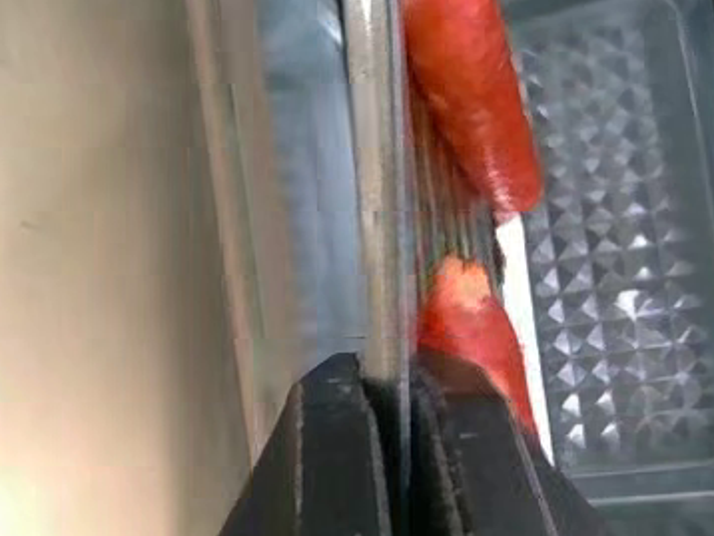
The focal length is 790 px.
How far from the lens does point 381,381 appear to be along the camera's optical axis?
7.7 cm

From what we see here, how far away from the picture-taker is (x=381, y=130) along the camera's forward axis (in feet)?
0.261

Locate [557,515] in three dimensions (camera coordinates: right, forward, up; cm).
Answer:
(1.6, 6.4, -2.0)

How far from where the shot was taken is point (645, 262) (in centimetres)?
38.6

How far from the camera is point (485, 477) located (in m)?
0.065

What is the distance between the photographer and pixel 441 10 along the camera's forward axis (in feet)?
0.375

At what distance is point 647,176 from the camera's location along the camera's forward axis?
0.397 m

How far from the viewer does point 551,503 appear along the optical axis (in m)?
0.065

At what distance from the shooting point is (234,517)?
6.6cm

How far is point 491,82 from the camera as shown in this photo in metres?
0.133
